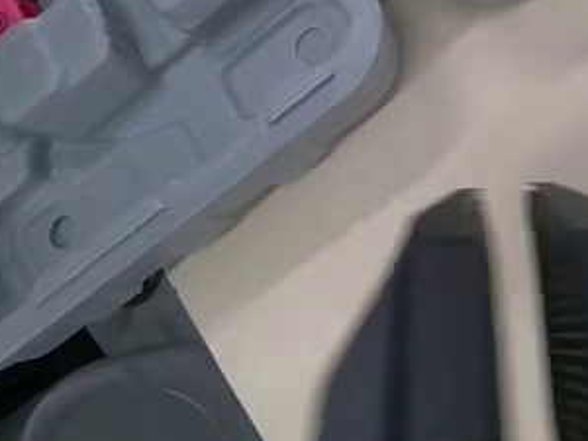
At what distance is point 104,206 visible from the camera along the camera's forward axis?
172 millimetres

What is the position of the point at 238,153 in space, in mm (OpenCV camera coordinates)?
(-10, -13, 147)

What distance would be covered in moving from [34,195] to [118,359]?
105 millimetres

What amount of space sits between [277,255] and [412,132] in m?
0.038

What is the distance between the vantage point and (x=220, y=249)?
0.557 ft

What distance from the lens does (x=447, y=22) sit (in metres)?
0.151

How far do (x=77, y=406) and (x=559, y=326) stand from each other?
21.2 cm

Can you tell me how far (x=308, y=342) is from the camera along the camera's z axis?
0.520 feet

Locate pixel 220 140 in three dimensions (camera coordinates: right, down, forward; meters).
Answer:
(-0.015, -0.017, 0.162)

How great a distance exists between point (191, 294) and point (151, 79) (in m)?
0.047

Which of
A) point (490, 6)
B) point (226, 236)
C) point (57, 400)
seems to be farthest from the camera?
point (57, 400)

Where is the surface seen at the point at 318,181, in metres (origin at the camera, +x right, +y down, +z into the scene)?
(0.005, -0.008, 0.161)

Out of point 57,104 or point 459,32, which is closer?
point 459,32

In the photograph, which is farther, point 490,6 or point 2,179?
point 2,179

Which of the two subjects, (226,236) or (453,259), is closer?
(453,259)

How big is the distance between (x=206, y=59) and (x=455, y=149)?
0.056 m

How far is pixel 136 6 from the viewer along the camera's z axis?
172 millimetres

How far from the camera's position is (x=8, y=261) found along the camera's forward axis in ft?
0.593

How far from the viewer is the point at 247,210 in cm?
16.7

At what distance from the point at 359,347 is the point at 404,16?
0.101 metres

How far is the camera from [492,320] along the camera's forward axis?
0.069 metres

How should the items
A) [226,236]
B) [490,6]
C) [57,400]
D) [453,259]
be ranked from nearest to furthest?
[453,259] → [490,6] → [226,236] → [57,400]

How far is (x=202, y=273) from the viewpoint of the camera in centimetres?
17.1
